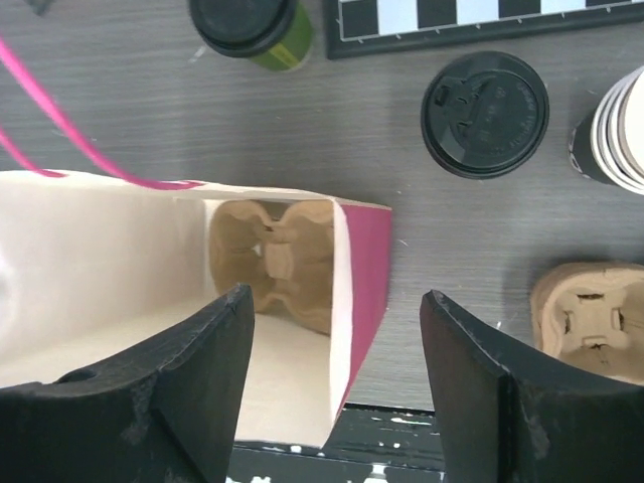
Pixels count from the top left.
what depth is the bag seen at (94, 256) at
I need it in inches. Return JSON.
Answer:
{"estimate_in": 12.2}
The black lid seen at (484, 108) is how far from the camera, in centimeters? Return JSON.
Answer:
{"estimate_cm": 30.5}
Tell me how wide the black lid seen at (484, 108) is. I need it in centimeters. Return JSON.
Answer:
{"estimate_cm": 8.5}
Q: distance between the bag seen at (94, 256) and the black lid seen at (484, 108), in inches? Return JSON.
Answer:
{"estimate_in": 11.7}
